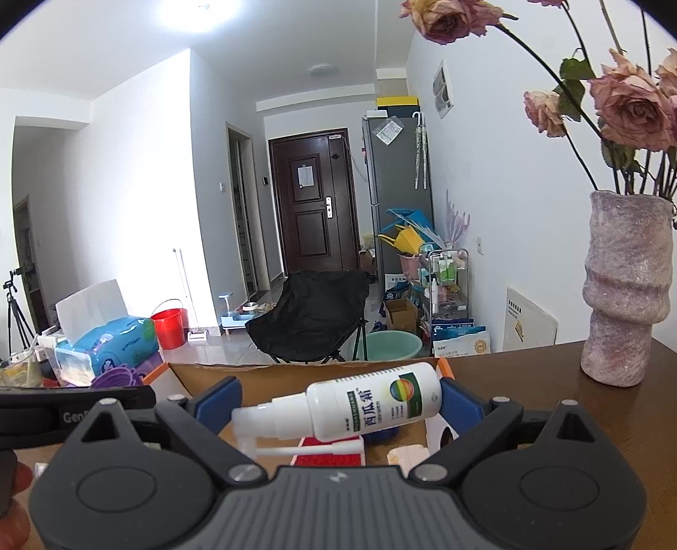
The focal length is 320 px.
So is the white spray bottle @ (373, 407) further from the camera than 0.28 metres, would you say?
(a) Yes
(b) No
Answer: (b) No
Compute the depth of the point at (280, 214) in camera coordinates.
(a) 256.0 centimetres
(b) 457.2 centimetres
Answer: (b) 457.2 centimetres
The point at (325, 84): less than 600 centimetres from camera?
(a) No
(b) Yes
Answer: (b) Yes
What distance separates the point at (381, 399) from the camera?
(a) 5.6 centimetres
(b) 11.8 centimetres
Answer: (b) 11.8 centimetres
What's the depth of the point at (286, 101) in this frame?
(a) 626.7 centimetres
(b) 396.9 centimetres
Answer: (b) 396.9 centimetres
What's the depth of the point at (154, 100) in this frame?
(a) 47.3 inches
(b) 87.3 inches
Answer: (b) 87.3 inches
